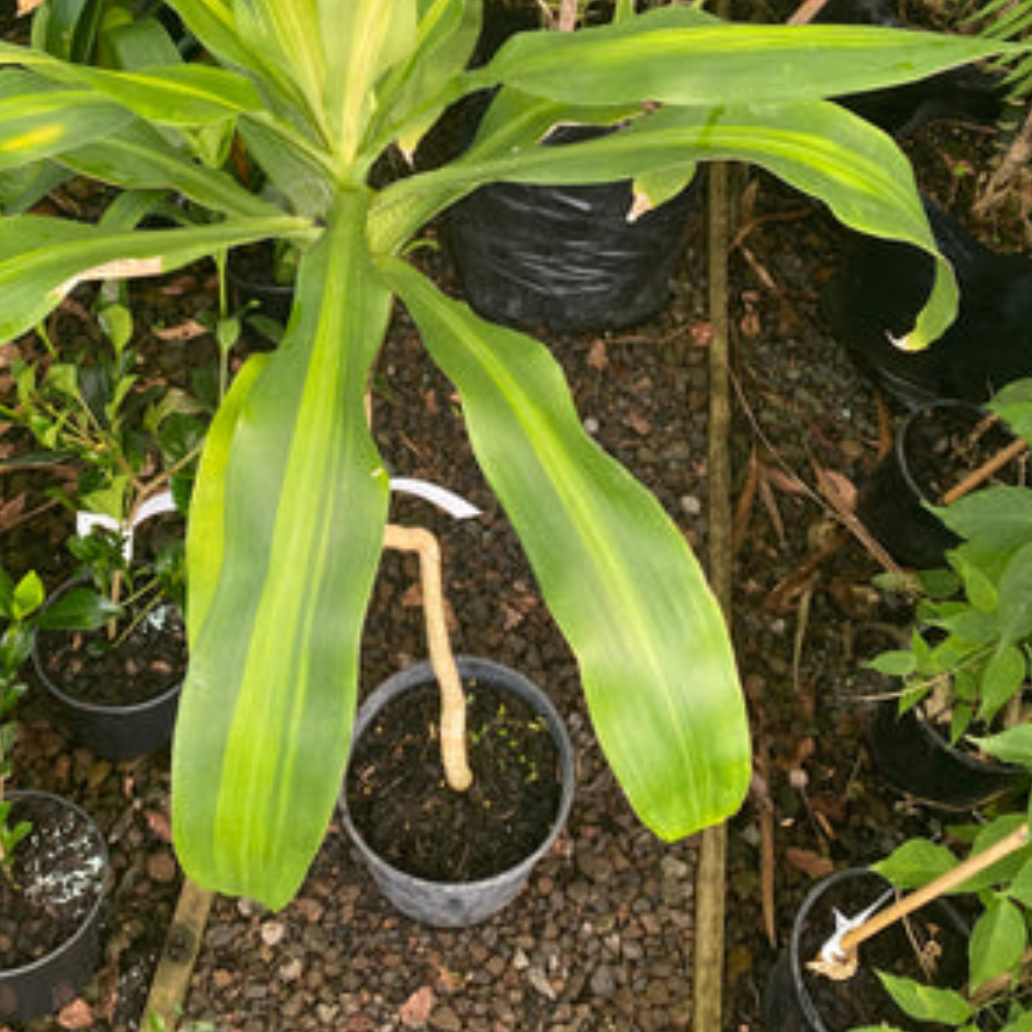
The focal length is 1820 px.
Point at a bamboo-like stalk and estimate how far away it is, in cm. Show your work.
Location: (439, 648)
Opposite edges: (414, 526), (467, 792)
Size in the image = √((467 - 414)² + (792 - 526)²) = 271 px
True size ≈ 18.2 cm
Distance = focal length · true size / size in the image = 1820 · 18.2 / 271 = 122.2 cm
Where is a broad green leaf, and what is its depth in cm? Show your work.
Location: (285, 589)
Opposite edges: (236, 890), (341, 204)
Size in the image = √((341 - 236)² + (890 - 204)²) = 694 px
True size ≈ 34.9 cm
Distance = focal length · true size / size in the image = 1820 · 34.9 / 694 = 91.5 cm
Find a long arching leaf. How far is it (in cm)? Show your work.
Location: (599, 575)
Opposite edges: (404, 267), (725, 813)
Size in the image = √((725 - 404)² + (813 - 267)²) = 633 px
True size ≈ 32.2 cm
Distance = focal length · true size / size in the image = 1820 · 32.2 / 633 = 92.6 cm
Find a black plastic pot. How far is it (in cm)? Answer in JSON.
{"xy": [981, 327], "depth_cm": 155.2}
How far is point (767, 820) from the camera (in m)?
1.400
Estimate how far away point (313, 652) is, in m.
0.901
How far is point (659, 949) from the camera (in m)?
1.316
